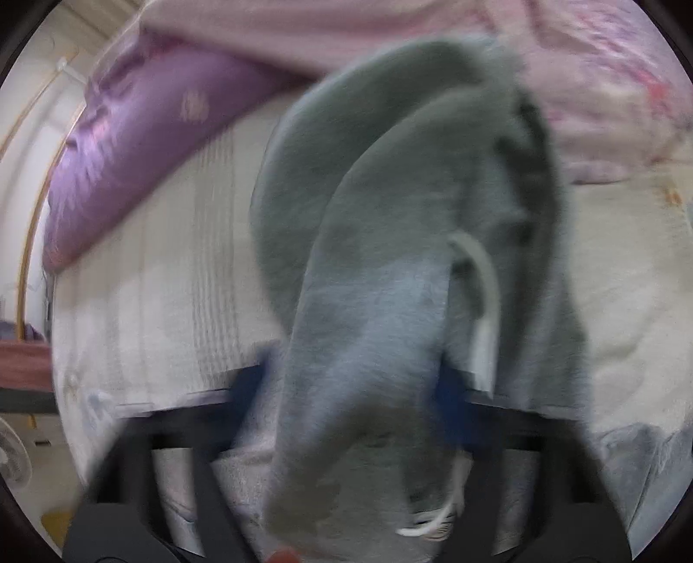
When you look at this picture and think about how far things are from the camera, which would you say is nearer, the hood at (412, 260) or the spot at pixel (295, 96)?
The hood at (412, 260) is nearer the lens.
